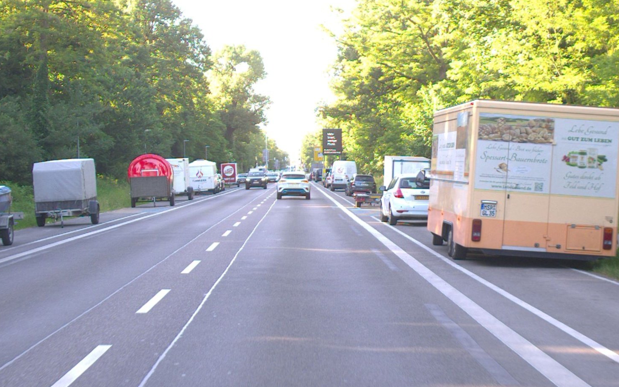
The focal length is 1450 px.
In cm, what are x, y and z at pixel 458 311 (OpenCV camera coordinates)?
(163, 128, 1580)

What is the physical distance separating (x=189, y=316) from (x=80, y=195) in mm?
29535

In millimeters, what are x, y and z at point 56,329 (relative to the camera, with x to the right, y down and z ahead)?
(-2425, 1294, 13903)

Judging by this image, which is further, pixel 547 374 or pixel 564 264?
pixel 564 264

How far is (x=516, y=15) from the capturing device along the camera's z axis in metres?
60.6

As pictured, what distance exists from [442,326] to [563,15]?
47.7 metres

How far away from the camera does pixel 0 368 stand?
11239 millimetres

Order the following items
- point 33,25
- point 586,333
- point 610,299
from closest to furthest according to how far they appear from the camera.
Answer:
1. point 586,333
2. point 610,299
3. point 33,25

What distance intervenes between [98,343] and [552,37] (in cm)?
5011

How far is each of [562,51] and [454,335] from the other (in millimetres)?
46023

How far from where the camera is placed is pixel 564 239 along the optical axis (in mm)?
23690

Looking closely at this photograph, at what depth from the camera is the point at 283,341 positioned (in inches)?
505

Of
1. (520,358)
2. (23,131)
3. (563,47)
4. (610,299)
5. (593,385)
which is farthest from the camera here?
(23,131)

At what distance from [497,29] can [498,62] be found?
1.55m

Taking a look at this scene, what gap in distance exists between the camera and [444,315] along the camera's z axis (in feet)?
50.1

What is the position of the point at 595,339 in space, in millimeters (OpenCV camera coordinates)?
(2630, 1337, 13351)

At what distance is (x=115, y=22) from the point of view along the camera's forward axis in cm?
7540

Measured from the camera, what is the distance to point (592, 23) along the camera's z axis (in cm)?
5818

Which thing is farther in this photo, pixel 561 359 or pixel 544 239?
pixel 544 239

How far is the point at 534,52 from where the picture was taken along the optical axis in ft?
202

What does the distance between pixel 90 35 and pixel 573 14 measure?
27187 mm

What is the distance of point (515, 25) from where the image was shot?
61.1 meters
